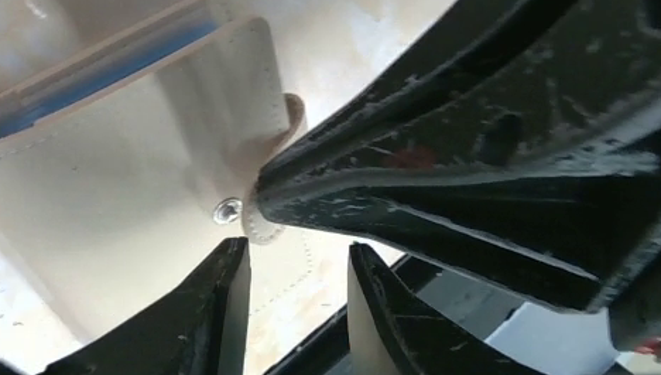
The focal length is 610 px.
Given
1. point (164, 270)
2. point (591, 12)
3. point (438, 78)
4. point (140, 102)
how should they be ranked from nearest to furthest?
point (591, 12) < point (438, 78) < point (140, 102) < point (164, 270)

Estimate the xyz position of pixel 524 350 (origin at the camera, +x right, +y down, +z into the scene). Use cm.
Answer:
(15.3, 12.8, 49.3)

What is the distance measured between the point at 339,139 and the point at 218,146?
4.1 centimetres

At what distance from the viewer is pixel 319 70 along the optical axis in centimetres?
19.3

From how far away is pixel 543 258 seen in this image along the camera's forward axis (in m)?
0.121

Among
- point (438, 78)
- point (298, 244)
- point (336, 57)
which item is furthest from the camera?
point (298, 244)

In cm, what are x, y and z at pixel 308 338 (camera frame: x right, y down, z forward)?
(-1.1, 7.1, 28.9)

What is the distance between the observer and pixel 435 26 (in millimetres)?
113

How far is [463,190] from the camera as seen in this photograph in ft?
0.400

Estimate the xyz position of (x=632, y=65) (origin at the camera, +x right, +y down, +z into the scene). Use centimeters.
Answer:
(3.2, -1.3, 6.7)

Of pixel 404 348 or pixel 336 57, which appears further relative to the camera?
pixel 336 57

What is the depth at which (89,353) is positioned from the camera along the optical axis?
0.079 m

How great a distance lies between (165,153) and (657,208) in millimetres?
104

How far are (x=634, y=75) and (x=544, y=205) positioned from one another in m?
0.058

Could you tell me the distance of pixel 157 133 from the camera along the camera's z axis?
0.463 feet

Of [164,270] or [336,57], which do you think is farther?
[336,57]

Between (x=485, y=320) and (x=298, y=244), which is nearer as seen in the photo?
(x=298, y=244)

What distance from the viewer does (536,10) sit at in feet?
0.305

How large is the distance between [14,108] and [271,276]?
120 mm

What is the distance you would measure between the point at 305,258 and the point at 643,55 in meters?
0.188

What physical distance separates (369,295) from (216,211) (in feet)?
0.240

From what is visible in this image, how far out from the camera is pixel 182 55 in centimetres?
13.5

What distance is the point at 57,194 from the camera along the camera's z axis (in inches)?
5.30
